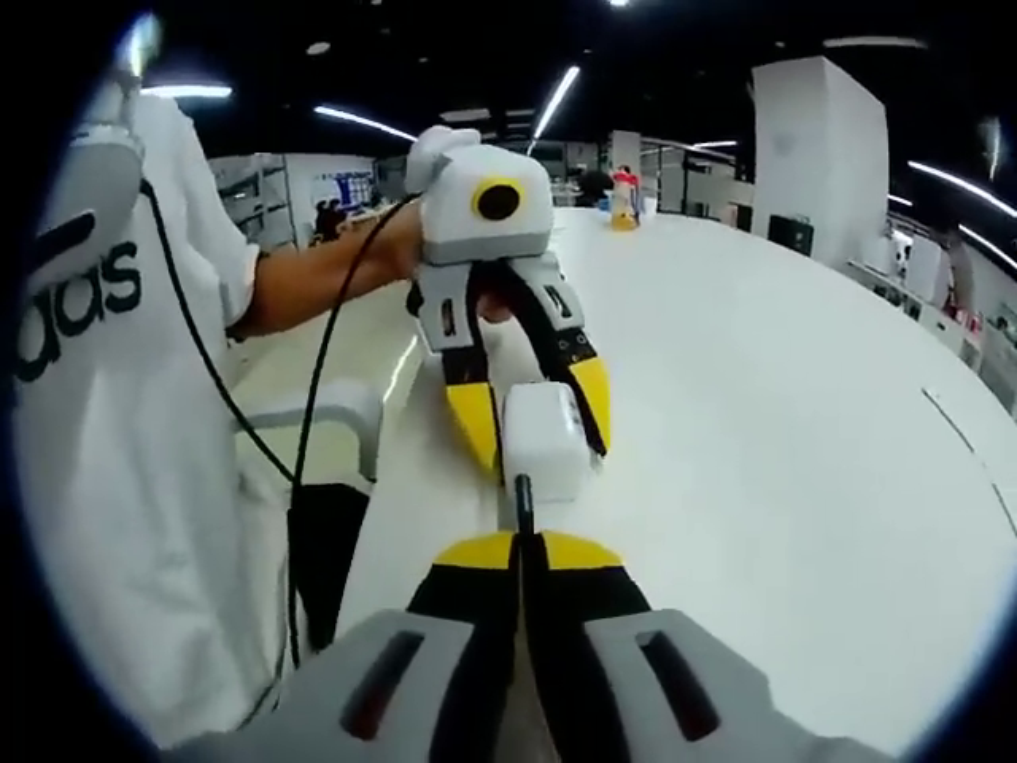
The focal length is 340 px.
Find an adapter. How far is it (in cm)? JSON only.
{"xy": [549, 445], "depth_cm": 13.6}
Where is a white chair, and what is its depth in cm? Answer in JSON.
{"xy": [326, 417], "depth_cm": 35.2}
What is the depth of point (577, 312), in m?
0.193
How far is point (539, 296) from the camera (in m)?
0.192
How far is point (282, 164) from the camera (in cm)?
333.2
